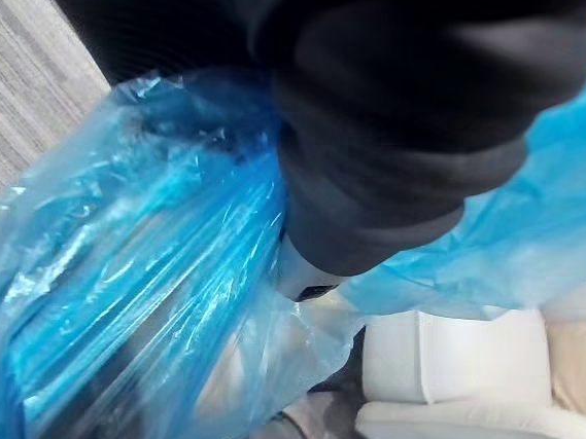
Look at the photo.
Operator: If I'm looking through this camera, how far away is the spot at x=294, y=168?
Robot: 67 mm
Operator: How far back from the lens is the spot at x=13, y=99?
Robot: 597 mm
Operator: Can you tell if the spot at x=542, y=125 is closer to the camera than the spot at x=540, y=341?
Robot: yes
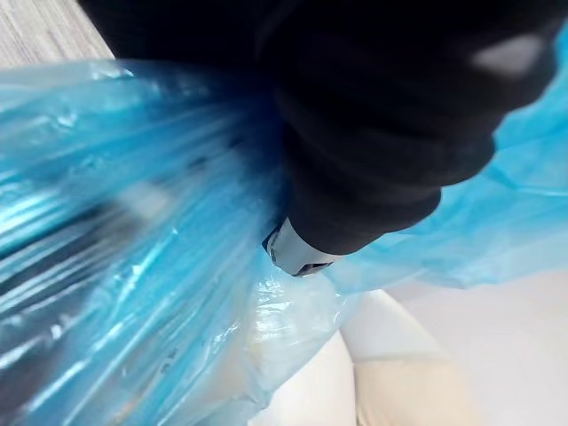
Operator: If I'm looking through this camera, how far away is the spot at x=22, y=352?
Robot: 84 mm
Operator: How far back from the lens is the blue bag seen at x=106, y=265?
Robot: 117 mm
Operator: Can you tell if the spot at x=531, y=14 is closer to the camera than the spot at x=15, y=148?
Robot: yes
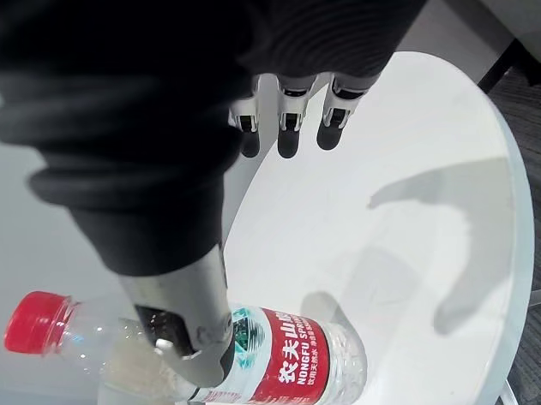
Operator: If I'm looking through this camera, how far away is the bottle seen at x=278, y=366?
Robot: 156 mm
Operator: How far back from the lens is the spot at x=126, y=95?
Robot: 42 mm
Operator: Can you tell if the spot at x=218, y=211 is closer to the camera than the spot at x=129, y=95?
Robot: no
